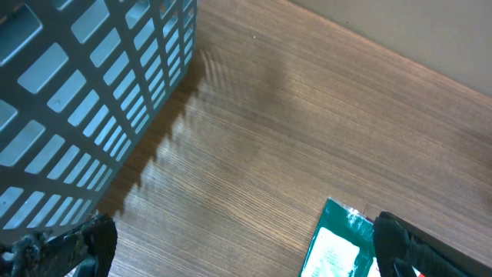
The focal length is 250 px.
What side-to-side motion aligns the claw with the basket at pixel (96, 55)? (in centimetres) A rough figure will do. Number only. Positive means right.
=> -9
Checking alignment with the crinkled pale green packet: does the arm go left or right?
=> right
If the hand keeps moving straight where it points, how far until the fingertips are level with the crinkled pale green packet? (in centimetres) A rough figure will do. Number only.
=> 14
